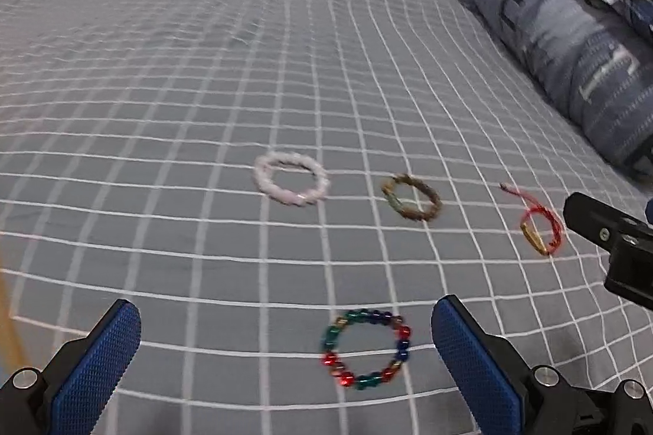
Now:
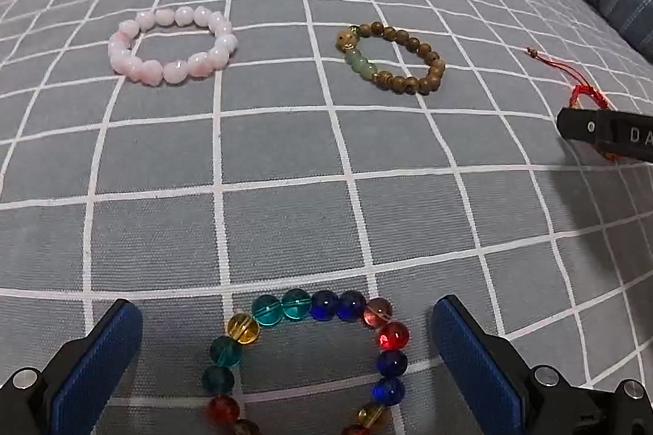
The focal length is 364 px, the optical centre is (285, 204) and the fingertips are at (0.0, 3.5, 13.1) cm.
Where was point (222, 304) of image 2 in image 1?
[329, 313]
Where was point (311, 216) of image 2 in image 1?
[369, 279]
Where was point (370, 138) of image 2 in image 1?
[397, 244]
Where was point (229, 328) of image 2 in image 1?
[336, 322]
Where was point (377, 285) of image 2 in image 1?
[398, 311]
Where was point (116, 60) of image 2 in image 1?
[263, 185]
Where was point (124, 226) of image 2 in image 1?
[282, 276]
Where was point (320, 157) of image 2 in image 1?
[373, 252]
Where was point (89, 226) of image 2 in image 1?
[264, 274]
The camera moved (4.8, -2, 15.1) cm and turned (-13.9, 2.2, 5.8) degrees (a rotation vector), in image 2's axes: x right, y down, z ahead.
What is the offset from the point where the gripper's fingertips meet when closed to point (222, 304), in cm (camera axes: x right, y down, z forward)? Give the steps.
In image 1: (329, 313)
Lens distortion: too large to triangulate
Estimated depth: about 11.3 cm
Right of the camera = (x - centre x) * depth / focal length = (222 - 285) * 11.3 / 364 = -2.0 cm
Down from the camera = (y - centre y) * depth / focal length = (304 - 204) * 11.3 / 364 = 3.1 cm
Offset = (right, down, depth) - fingertips = (-2.0, 3.1, 11.3) - (0.0, 3.5, 13.1) = (-2.0, -0.4, -1.8) cm
Would closing now pinch that exact spot? maybe
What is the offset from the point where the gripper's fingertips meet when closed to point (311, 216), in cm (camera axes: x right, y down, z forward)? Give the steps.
In image 1: (369, 279)
Lens distortion: too large to triangulate
Estimated depth: about 13.1 cm
Right of the camera = (x - centre x) * depth / focal length = (311 - 285) * 13.1 / 364 = 0.9 cm
Down from the camera = (y - centre y) * depth / focal length = (216 - 204) * 13.1 / 364 = 0.4 cm
Offset = (right, down, depth) - fingertips = (0.9, 0.4, 13.1) - (0.0, 3.5, 13.1) = (0.9, -3.1, 0.0) cm
Would closing now pinch that exact spot? no
